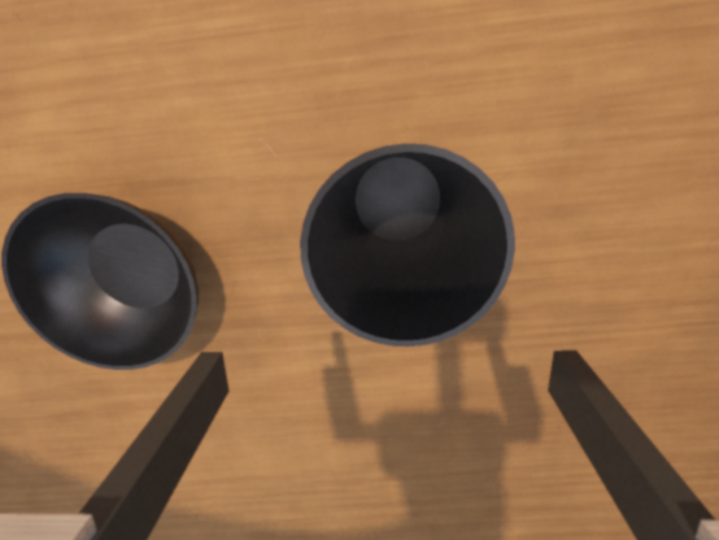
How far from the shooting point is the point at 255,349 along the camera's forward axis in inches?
12.19

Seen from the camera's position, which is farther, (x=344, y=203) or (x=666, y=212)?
(x=666, y=212)

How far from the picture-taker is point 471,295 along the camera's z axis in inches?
7.06

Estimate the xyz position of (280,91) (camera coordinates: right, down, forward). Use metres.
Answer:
(-0.047, -0.107, 0.242)

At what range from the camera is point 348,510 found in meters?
0.367

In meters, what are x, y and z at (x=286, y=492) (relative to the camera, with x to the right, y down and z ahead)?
(-0.064, 0.196, 0.363)

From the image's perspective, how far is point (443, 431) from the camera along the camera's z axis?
0.329 m

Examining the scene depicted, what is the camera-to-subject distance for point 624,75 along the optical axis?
0.228m

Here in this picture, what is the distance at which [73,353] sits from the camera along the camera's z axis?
272 mm

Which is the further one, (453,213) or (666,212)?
(666,212)

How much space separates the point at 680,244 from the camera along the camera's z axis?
26.2 centimetres

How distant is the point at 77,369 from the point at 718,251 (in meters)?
0.471

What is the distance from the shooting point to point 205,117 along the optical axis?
9.83 inches

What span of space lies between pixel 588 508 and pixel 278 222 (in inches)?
14.05

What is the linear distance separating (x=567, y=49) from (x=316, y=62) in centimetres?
14.4

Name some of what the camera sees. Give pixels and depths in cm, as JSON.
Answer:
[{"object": "cup", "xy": [408, 244], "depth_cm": 26.0}, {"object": "bowl", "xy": [100, 279], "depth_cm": 29.0}]

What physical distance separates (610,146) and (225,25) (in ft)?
0.783
